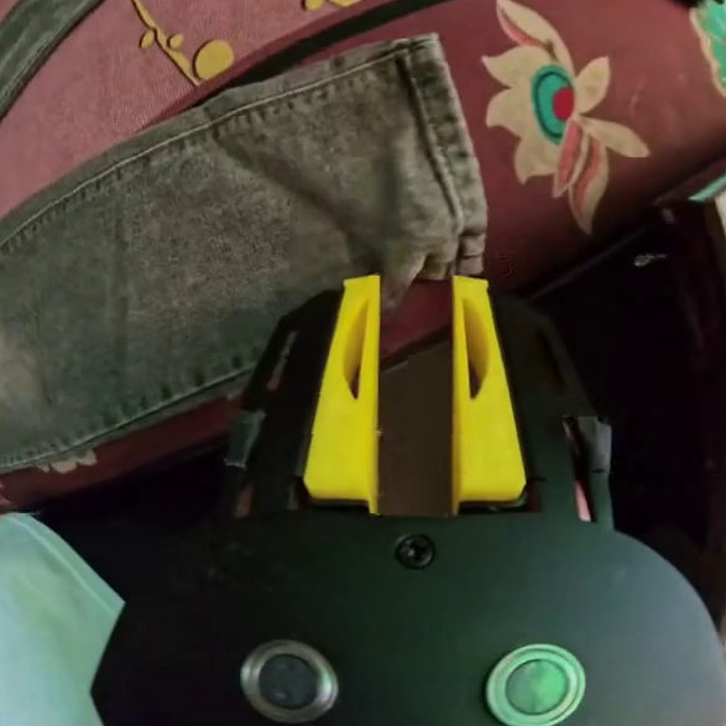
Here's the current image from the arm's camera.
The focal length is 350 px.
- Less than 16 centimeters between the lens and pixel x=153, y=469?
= no
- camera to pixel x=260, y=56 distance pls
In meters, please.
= 0.189
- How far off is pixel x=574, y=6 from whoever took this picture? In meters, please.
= 0.144
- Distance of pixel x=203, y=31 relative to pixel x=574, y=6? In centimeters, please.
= 31.7
